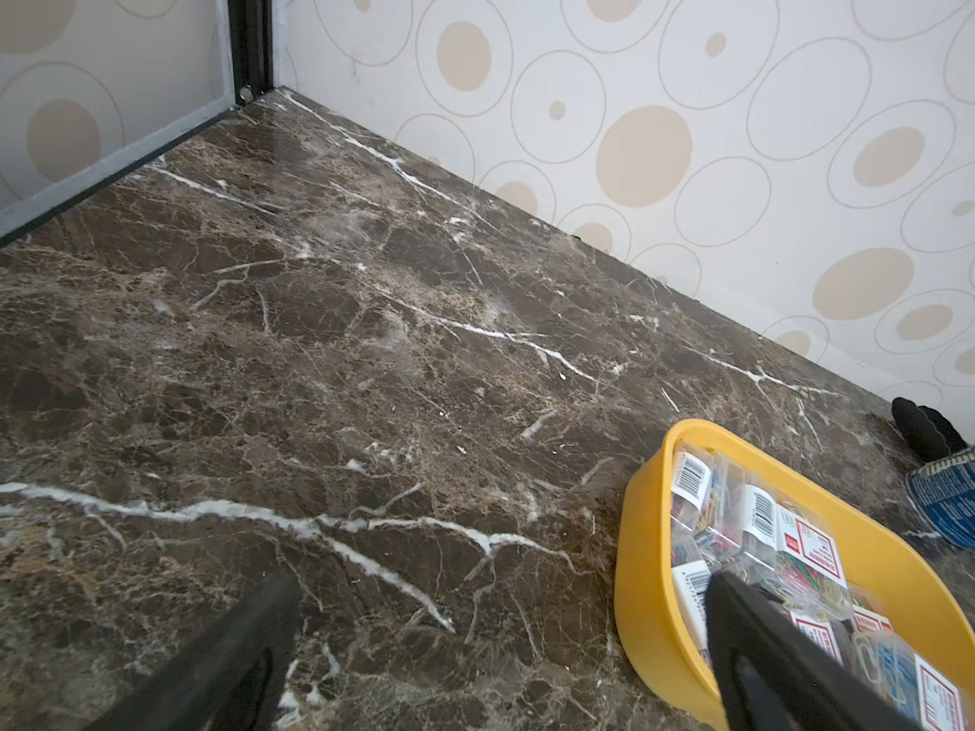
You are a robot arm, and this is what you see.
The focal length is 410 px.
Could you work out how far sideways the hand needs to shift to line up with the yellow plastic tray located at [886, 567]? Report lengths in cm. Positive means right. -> 29.1
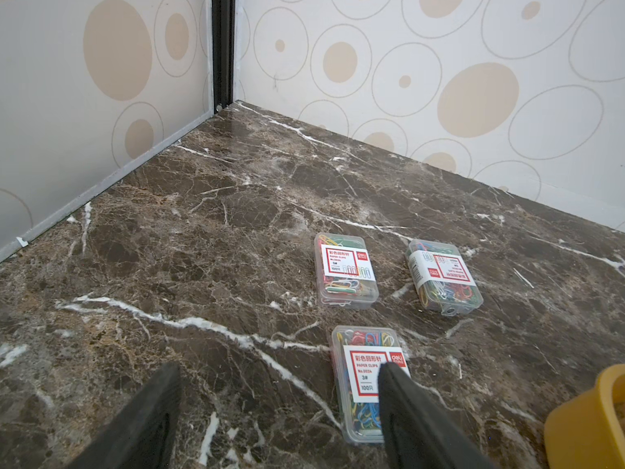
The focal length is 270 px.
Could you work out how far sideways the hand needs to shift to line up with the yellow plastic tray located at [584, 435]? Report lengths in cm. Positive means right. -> 19.0
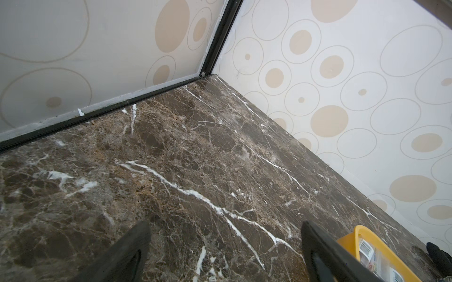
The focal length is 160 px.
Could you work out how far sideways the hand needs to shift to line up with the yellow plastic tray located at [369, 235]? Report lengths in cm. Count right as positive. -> 24.2
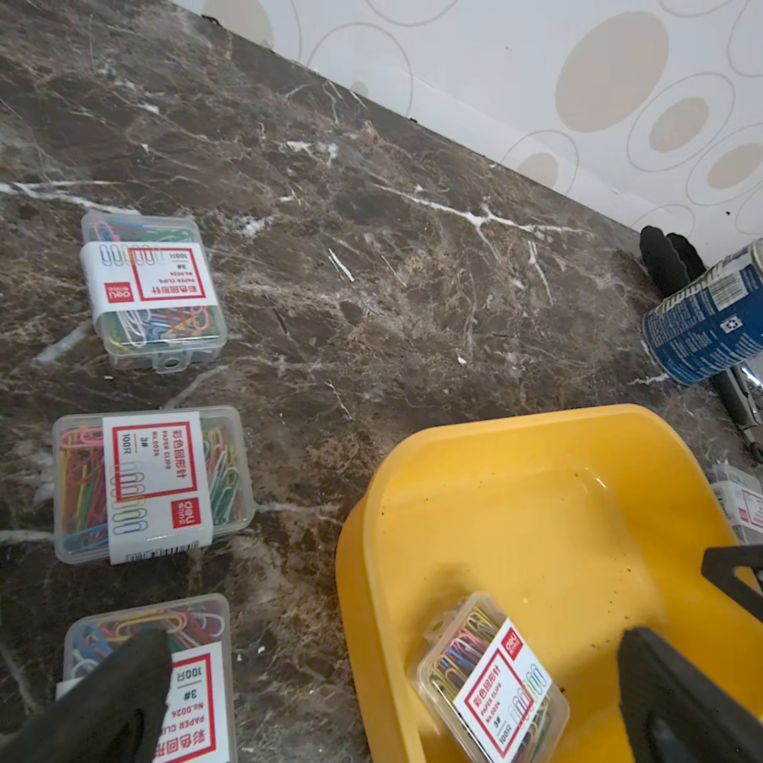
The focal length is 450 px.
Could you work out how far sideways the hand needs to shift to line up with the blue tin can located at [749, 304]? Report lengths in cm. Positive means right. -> 30.7
